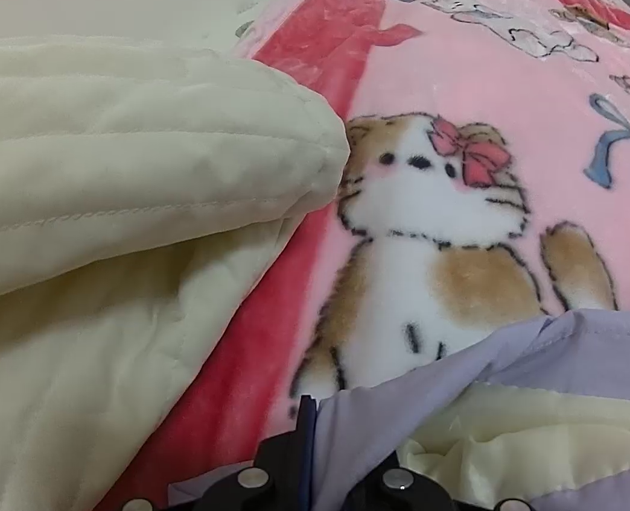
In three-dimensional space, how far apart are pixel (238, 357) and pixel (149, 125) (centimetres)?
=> Somewhere around 11.0 centimetres.
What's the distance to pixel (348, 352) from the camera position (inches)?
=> Pixel (348, 352) sits about 6.3 inches away.
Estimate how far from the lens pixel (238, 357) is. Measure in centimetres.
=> 16.4 centimetres or so.
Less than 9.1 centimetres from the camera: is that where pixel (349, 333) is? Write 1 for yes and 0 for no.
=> 0
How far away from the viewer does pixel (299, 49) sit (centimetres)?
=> Maybe 37.2 centimetres.
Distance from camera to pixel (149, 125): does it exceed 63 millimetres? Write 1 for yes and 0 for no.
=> 1
